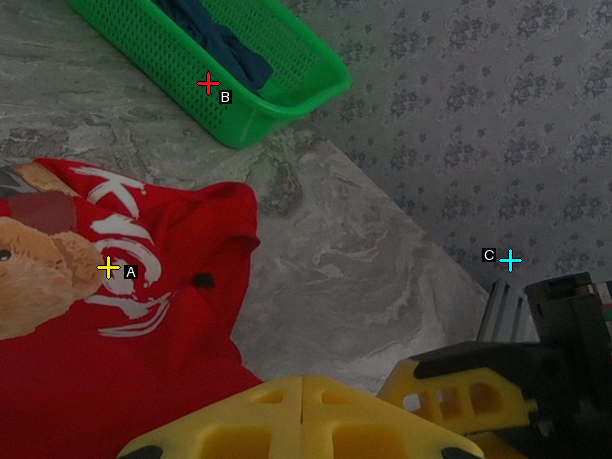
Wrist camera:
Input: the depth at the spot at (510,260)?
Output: 71.7 centimeters.
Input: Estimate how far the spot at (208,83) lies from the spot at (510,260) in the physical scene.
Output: 53.0 centimeters.
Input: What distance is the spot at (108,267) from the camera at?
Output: 32.3 centimeters.
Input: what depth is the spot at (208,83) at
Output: 49.1 centimeters.
